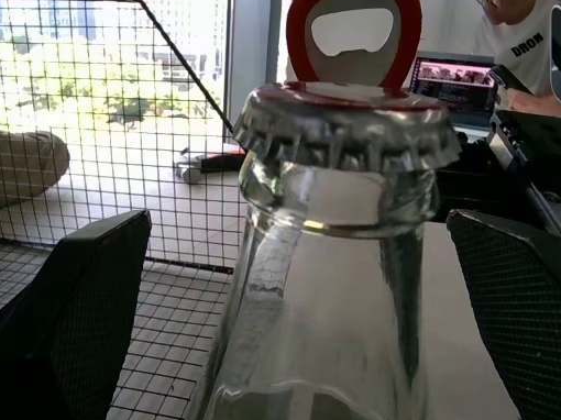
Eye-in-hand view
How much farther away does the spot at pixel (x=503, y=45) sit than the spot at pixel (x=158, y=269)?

Something like 40.8 in.

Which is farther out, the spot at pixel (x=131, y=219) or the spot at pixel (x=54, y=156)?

The spot at pixel (x=54, y=156), I'd say.

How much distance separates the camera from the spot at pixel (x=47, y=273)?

The camera is 2.6 in from the spot at pixel (x=47, y=273).

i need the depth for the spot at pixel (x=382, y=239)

3.3 in, roughly.

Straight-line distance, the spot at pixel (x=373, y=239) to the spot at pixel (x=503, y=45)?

Looks like 61.8 in.

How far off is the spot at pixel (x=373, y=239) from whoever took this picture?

Looks like 3.3 in.

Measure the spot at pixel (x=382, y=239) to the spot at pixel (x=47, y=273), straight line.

2.3 in

